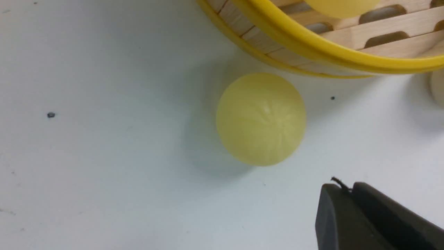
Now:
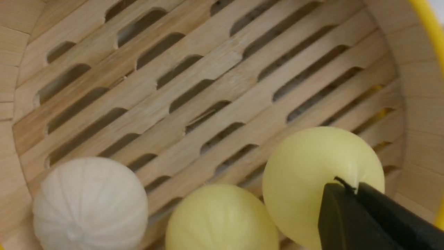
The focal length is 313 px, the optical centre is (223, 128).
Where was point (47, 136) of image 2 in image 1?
out of view
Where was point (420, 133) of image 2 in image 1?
out of view
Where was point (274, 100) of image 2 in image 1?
out of view
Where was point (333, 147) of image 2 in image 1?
out of view
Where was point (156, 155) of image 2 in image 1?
out of view
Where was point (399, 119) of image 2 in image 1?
out of view
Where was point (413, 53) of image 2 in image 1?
out of view
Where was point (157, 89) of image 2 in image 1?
out of view
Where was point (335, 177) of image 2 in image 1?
moved
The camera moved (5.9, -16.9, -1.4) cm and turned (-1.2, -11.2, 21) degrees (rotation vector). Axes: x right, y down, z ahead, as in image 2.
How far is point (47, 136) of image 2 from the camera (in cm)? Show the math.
Same point in image 1: out of view, so can't triangulate
Estimated depth ~ 16.8 cm
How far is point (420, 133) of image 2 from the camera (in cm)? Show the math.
Same point in image 1: out of view, so can't triangulate
Estimated depth ~ 16.2 cm
